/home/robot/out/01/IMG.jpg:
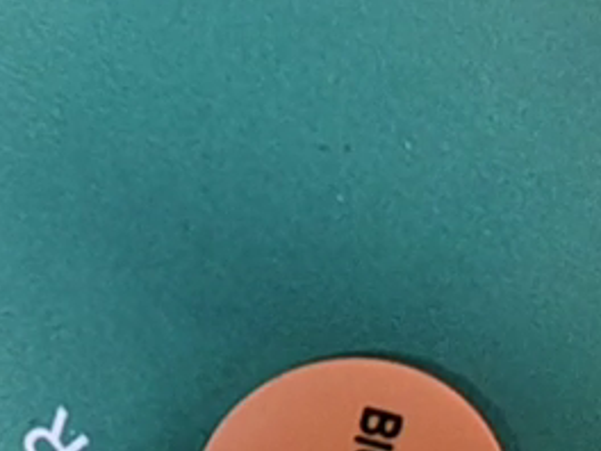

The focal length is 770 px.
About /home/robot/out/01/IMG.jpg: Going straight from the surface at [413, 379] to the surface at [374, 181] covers 3.0 cm.
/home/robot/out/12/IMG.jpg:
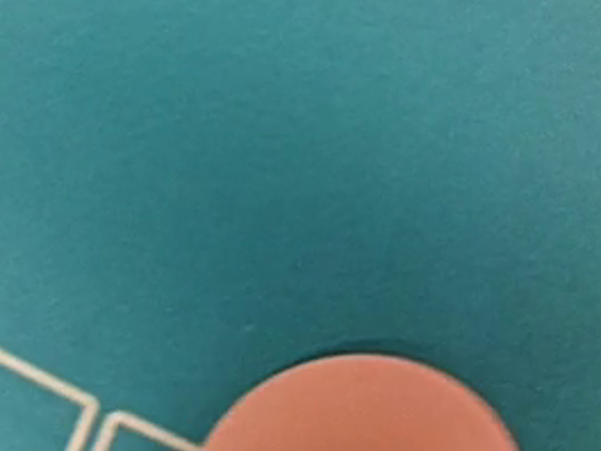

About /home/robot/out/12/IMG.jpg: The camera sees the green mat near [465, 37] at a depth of 11.2 cm.
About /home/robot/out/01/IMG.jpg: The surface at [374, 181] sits 11.4 cm from the camera.
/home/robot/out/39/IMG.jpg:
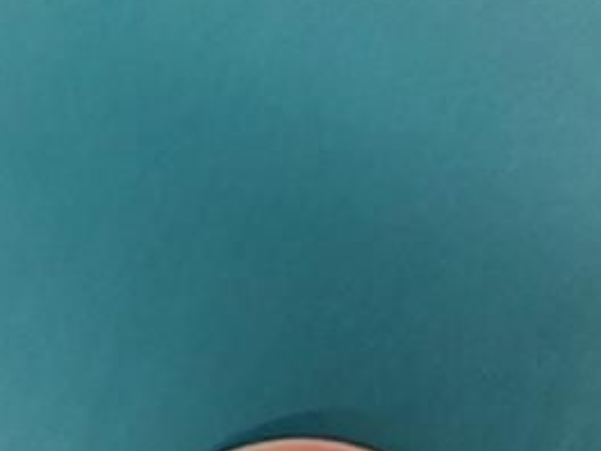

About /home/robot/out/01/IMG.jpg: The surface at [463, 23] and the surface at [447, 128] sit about 1.6 cm from each other.
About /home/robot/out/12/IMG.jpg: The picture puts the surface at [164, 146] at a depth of 11.1 cm.
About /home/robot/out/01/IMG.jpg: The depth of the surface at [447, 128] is 11.3 cm.
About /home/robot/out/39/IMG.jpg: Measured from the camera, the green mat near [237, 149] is 10.3 cm away.
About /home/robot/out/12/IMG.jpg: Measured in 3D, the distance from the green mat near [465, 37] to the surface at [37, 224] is 6.9 cm.
